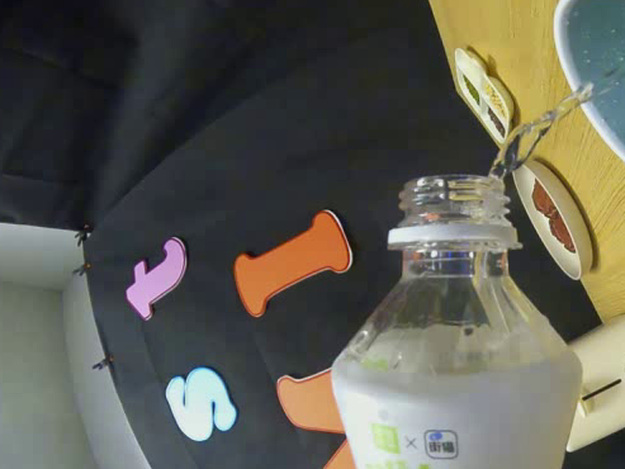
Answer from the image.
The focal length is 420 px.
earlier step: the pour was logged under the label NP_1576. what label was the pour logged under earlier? the pour was logged under NP_1576.
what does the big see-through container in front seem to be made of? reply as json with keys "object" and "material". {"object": "bottle", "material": "clear plastic"}
For my depth test, please say which of the surface at (401, 326) and the surface at (382, 36) is the farther object. The surface at (382, 36)
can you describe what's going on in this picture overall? a clear plastic bottle is close to the camera, with liquid streaming from its mouth toward a bowl at the upper right. the view is tilted, with a wood-look table holding a couple of small dishes along the right side. behind it all is a black cloth backdrop with colourful letter cutouts on it.
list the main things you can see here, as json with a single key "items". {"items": ["clear plastic bottle", "stream of liquid", "bowl", "small divided dish", "oval dish with reddish-brown contents", "wood-look table", "black cloth backdrop", "colourful letter cutouts"]}
How much deeper does the surface at (463, 269) sit in the image than the surface at (511, 427)? 24 mm
Tell me which of the surface at (255, 308) and the bottle at pixel (455, 424) is more distant from the lens. The surface at (255, 308)
